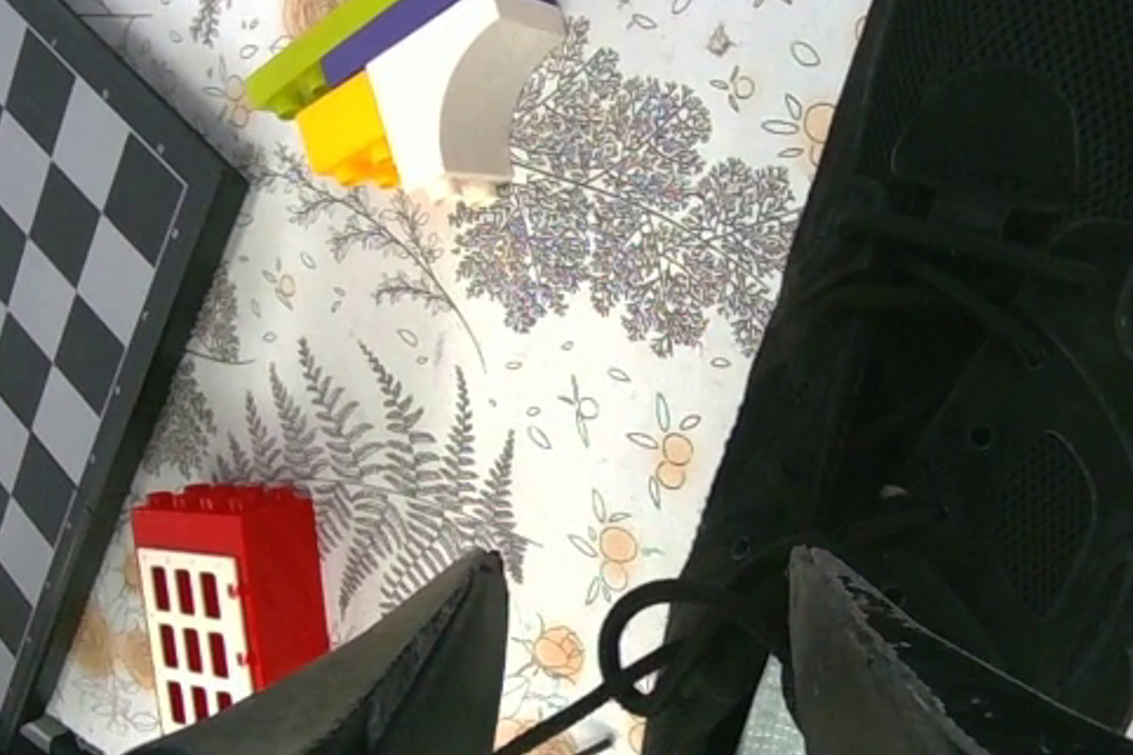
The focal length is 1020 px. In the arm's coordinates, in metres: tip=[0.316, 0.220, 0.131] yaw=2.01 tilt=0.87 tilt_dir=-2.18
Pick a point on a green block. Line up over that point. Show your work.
Green block: pixel (285, 83)
Going straight down, the gripper lands at: (725, 530)
Error right in the picture ≈ -0.179 m
Error up in the picture ≈ 0.102 m
Picture right, in the arm's axes = (cos(yaw), sin(yaw)) = (cos(2.01), sin(2.01)) = (-0.425, 0.905)
Picture up, in the arm's axes = (-sin(yaw), cos(yaw)) = (-0.905, -0.425)
Move = error right × picture right + error up × picture up = -0.179 × (-0.425, 0.905) + 0.102 × (-0.905, -0.425) = (-0.016, -0.205) m
Target = tip + move = (0.316, 0.220) + (-0.016, -0.205) = (0.300, 0.015) m
Distance to move = √((-0.016)² + (-0.205)²) = 0.206 m
Lined up before the move (within 0.02 m)? 0.206 ≥ 0.02, so no
